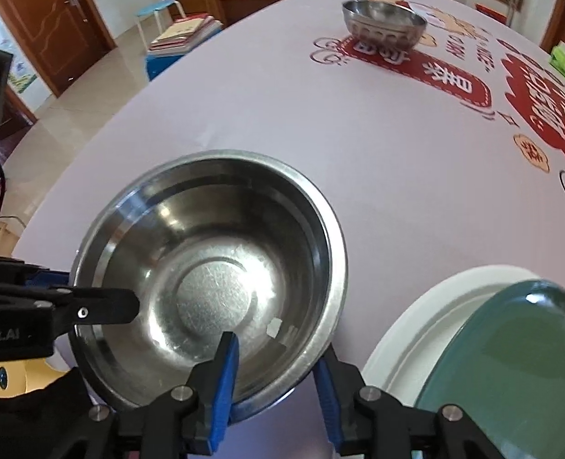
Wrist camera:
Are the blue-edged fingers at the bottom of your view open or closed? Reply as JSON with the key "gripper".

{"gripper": "open"}

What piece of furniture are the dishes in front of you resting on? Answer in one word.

Table

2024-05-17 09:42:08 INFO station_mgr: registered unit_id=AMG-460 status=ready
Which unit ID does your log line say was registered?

The registered unit ID is AMG-460.

In this picture, how far from the camera is the surface at [381, 369]? [centimeters] Return JSON.

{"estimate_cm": 12.7}

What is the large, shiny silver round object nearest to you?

A metal bowl

Estimate the camera's range to the surface at [155, 204]. [centimeters] Return JSON.

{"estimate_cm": 16.2}

